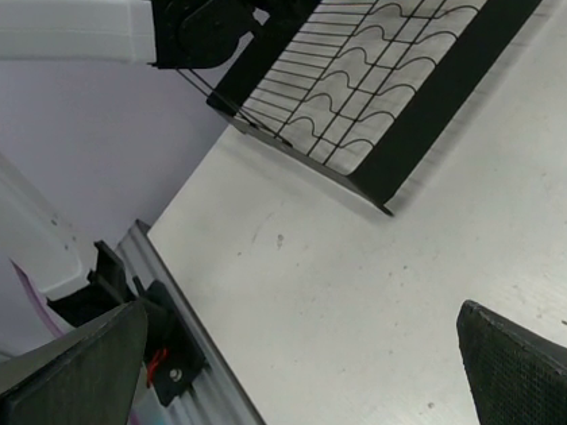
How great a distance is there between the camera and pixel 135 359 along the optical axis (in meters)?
0.139

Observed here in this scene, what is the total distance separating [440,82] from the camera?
1.499 feet

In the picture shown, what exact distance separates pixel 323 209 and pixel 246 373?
188 mm

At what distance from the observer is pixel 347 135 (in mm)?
579

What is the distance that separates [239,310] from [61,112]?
427 millimetres

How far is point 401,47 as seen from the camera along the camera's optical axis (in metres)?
0.595

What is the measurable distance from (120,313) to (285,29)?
733mm

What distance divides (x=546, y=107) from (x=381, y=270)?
7.74 inches

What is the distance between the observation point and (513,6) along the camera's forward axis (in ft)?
1.531

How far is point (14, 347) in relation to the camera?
880 millimetres

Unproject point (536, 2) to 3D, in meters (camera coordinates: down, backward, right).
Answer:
(-0.194, -0.481, 0.233)

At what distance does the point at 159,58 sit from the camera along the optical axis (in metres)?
0.408

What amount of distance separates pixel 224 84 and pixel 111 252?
0.315 m

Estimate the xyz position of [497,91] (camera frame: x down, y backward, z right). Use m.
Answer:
(-0.113, -0.488, 0.199)

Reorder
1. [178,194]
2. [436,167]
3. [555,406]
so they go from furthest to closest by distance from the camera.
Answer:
[178,194]
[436,167]
[555,406]

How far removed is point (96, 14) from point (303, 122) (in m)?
0.315

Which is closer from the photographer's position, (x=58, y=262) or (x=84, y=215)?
(x=58, y=262)

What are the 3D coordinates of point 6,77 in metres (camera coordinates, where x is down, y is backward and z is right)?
(-0.185, -0.744, -0.381)

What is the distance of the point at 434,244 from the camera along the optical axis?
17.56 inches

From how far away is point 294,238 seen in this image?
1.921ft

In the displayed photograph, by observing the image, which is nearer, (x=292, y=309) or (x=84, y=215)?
(x=292, y=309)

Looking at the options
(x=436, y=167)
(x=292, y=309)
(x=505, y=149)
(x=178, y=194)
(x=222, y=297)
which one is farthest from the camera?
(x=178, y=194)

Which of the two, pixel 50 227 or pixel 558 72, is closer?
pixel 558 72
